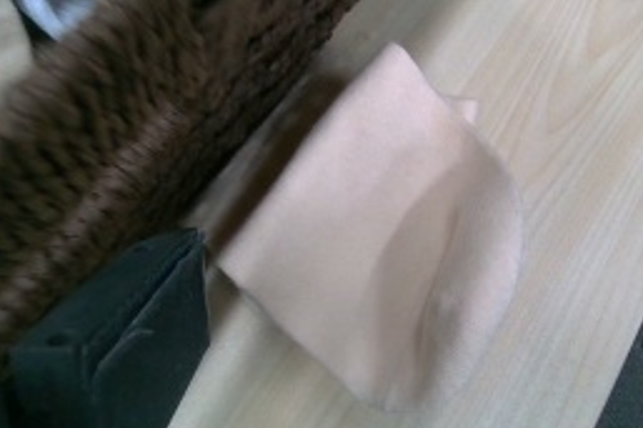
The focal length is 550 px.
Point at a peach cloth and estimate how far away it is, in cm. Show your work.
Location: (374, 251)
Opposite edges: (310, 351), (482, 140)
Apparent span = √((482 - 310)² + (351 - 140)²) = 272 px
Actual span ≈ 7.7 cm
Depth = focal length × actual span / apparent span = 550 × 7.7 / 272 = 15.6 cm
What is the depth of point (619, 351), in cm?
20.3
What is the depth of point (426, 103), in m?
0.158
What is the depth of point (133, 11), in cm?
7.3
